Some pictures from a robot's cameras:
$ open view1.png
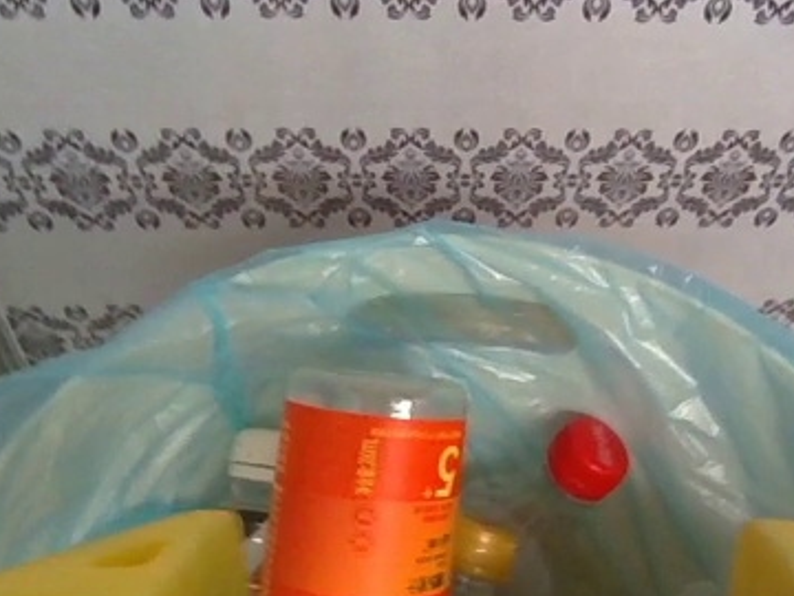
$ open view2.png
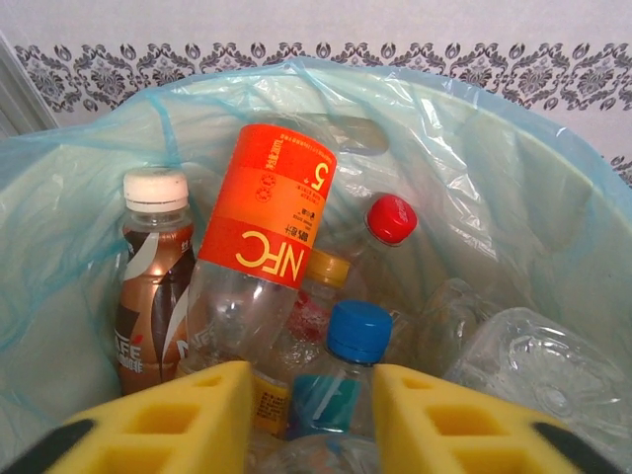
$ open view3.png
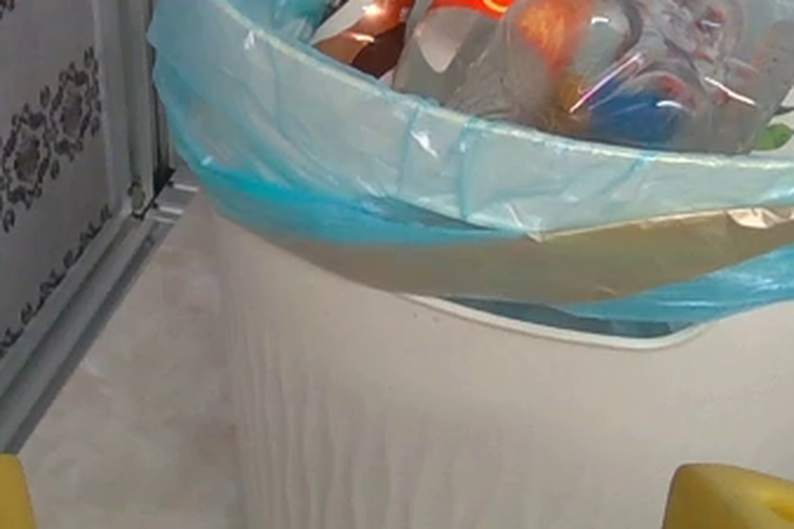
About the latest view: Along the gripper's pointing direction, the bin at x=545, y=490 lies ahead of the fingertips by thirteen centimetres.
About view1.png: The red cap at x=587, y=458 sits twenty-four centimetres from the gripper's fingertips.
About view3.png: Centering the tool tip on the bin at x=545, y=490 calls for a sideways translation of six centimetres right.
